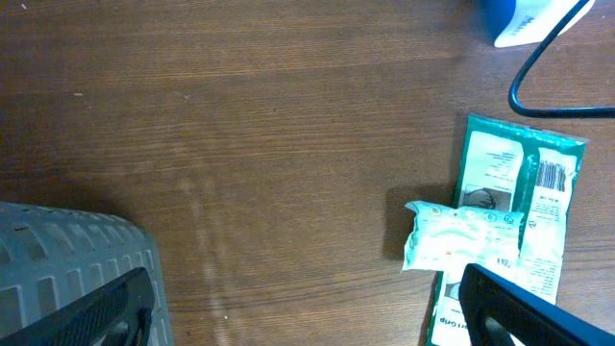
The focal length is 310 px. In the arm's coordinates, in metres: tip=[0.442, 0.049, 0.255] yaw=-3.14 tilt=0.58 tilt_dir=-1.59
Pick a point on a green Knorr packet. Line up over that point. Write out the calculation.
Green Knorr packet: pixel (522, 160)
Going straight down, the gripper lands at: (304, 232)
Offset right in the image ≈ 0.249 m
Offset up in the image ≈ 0.085 m
Image right, in the arm's axes = (cos(yaw), sin(yaw)) = (cos(-3.14), sin(-3.14)) = (-1.000, -0.002)
Image up, in the arm's axes = (-sin(yaw), cos(yaw)) = (0.002, -1.000)
Move = offset right × image right + offset up × image up = 0.249 × (-1.000, -0.002) + 0.085 × (0.002, -1.000) = (-0.249, -0.085) m
New position = tip + move = (0.442, 0.049) + (-0.249, -0.085) = (0.193, -0.036) m
Length of the move = √((-0.249)² + (-0.085)²) = 0.263 m
Lined up before the move (within 0.02 m)? 0.263 ≥ 0.02, so no
